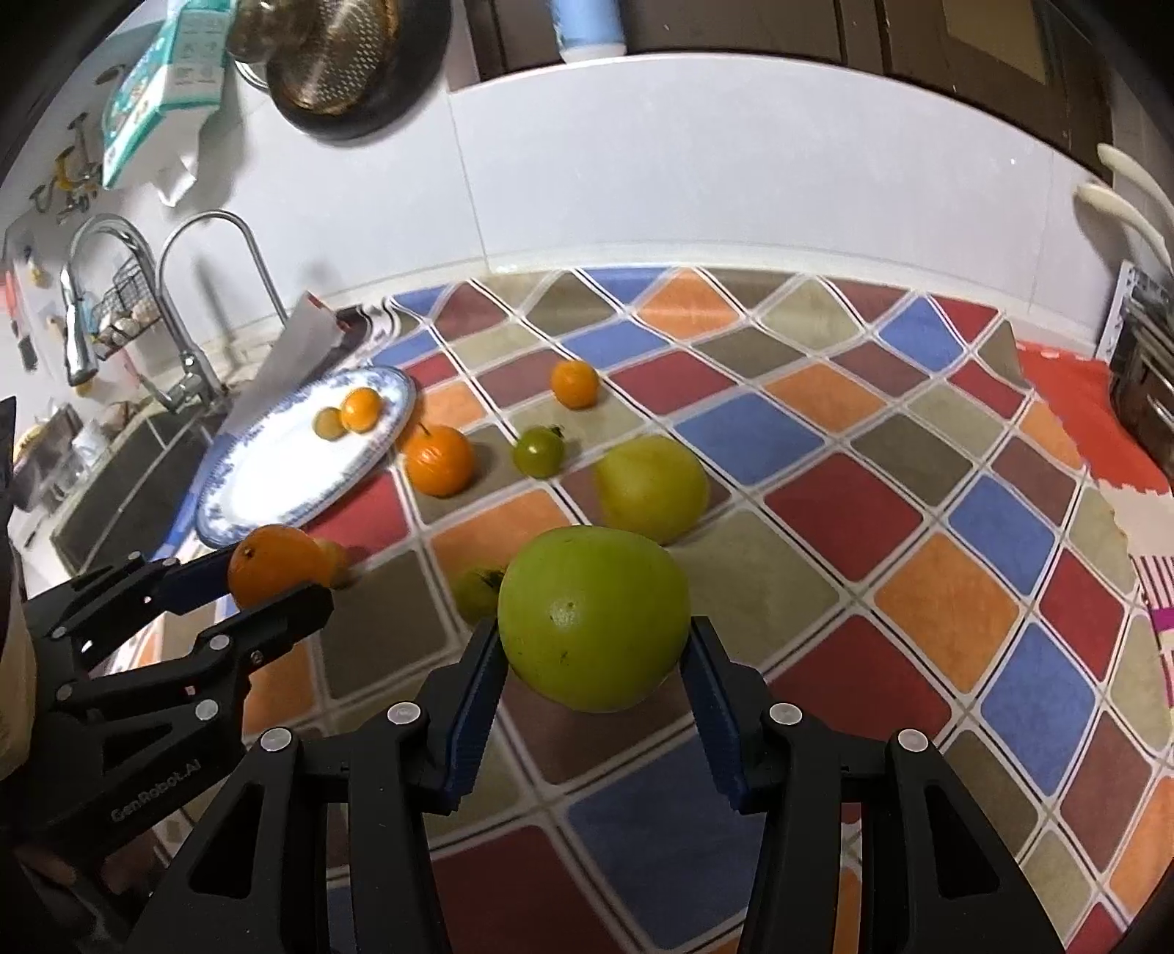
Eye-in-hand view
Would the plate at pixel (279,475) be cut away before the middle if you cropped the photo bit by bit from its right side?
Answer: no
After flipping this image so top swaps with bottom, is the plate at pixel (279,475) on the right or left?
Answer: left
